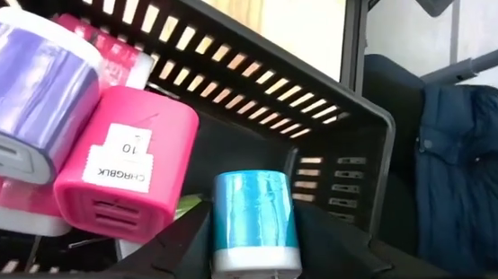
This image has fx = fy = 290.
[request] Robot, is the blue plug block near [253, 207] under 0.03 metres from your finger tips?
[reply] yes
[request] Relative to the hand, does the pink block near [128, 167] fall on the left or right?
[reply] left
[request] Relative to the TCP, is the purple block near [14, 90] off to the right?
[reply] no
